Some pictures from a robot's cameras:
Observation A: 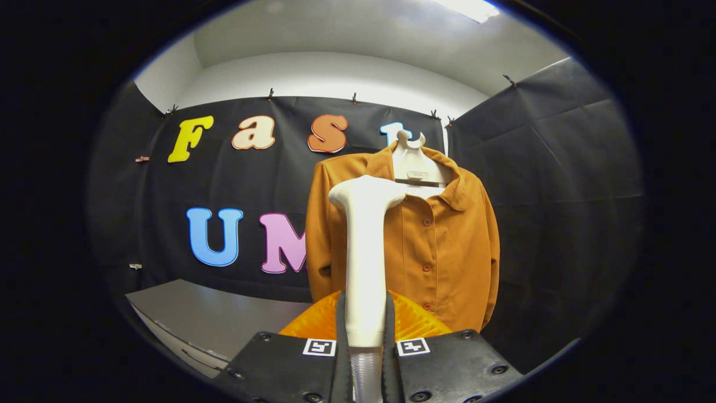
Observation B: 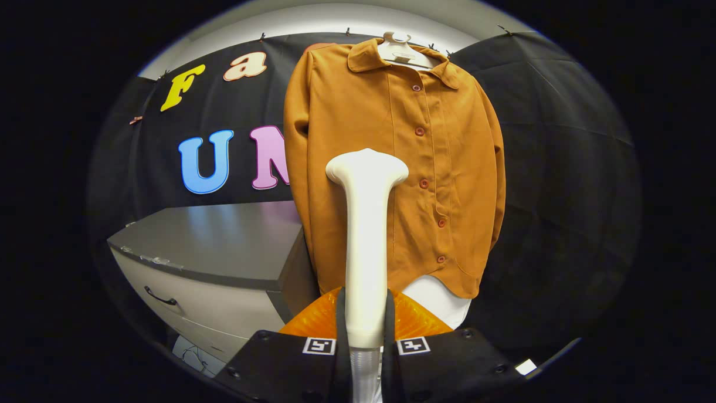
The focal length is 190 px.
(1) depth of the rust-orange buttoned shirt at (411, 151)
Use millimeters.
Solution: 301
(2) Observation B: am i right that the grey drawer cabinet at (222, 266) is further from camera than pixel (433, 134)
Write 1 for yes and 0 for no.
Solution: 0
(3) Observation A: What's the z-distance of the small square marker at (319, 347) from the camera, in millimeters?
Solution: 56
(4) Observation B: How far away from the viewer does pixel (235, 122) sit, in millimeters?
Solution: 674
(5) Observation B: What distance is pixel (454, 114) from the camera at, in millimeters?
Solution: 296
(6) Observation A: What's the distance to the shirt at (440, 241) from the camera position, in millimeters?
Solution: 350
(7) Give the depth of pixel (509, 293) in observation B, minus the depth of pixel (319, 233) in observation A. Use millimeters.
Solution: 222
